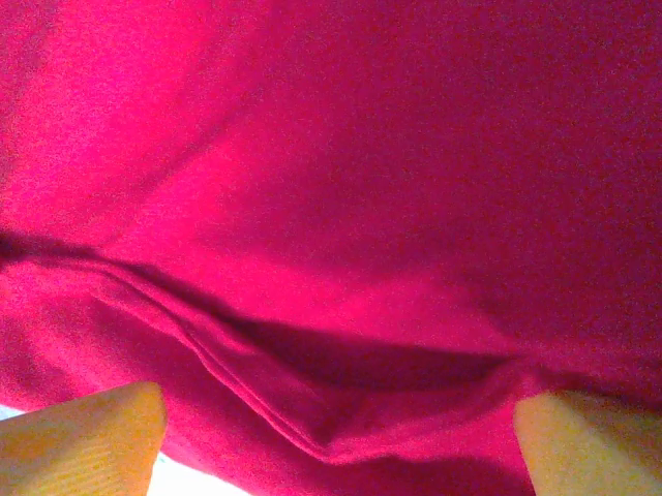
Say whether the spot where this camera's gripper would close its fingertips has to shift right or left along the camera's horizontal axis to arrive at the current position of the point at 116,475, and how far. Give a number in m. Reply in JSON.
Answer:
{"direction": "left", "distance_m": 0.042}

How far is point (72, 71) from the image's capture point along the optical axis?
135 millimetres

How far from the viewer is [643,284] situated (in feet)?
0.243

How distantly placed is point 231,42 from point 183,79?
23mm

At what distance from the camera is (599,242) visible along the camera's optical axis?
0.254ft

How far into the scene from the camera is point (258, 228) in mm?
120

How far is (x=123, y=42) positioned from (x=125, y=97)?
0.056ft

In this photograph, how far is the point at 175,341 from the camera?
14.6cm

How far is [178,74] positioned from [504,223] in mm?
103

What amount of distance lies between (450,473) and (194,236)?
0.104m

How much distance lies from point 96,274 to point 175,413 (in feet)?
0.222

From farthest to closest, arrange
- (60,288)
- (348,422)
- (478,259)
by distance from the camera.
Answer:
1. (60,288)
2. (348,422)
3. (478,259)

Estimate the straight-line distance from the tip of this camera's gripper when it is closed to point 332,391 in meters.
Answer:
0.022

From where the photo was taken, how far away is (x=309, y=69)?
99 mm

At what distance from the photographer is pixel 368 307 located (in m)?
0.105

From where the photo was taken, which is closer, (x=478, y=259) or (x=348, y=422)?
(x=478, y=259)

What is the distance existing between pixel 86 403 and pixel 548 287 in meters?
0.095

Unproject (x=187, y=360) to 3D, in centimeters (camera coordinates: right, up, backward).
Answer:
(-5.1, -3.8, -14.1)

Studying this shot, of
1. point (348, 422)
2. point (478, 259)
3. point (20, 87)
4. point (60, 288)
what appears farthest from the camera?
point (60, 288)

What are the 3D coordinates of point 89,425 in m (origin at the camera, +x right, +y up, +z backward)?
(-0.042, -0.030, -0.070)

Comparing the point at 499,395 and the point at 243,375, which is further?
the point at 243,375

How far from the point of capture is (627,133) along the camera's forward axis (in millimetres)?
73

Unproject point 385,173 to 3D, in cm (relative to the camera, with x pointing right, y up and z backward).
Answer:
(1.3, 1.9, -9.7)

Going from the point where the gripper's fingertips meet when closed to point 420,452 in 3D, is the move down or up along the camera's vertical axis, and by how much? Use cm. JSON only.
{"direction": "down", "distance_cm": 1.8}

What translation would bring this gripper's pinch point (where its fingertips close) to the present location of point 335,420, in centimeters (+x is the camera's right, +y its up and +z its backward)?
(-0.1, -1.1, -1.7)

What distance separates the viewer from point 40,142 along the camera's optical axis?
0.156 metres

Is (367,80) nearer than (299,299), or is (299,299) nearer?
(367,80)
